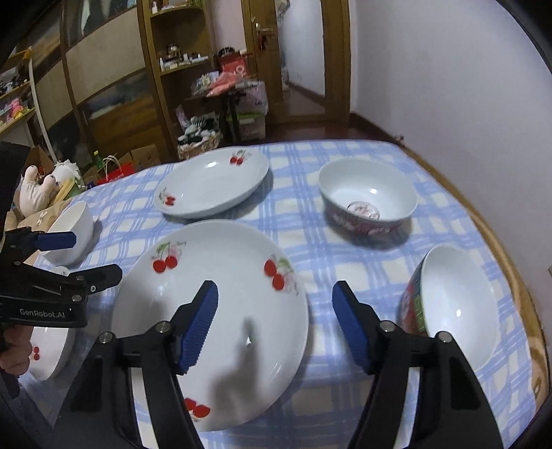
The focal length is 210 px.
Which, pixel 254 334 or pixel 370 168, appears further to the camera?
pixel 370 168

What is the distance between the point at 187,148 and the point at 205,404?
126.4 cm

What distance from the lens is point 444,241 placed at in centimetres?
19.9

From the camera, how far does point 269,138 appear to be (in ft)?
5.150

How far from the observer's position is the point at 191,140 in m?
1.138

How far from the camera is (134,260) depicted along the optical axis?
214 millimetres

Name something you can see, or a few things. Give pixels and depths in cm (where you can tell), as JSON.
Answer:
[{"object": "plain white bowl", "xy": [74, 228]}, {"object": "patterned bowl", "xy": [369, 200], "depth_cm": 25.0}, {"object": "red-sided bowl", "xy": [455, 311]}, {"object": "cherry plate", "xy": [220, 311]}]

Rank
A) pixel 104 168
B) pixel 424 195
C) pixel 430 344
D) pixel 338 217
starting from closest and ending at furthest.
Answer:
1. pixel 430 344
2. pixel 338 217
3. pixel 424 195
4. pixel 104 168

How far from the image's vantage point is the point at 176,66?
0.869 meters

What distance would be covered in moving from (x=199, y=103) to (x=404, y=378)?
1.636 metres

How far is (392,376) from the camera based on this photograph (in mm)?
47

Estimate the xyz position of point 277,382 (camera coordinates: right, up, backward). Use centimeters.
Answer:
(0.1, -10.5, -11.8)

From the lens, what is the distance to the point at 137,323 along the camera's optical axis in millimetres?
160

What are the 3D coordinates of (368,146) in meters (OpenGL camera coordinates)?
(0.188, 0.166, -0.376)

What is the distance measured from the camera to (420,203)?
0.823ft

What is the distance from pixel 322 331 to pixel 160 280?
0.546 ft

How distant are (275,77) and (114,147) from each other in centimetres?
140.7
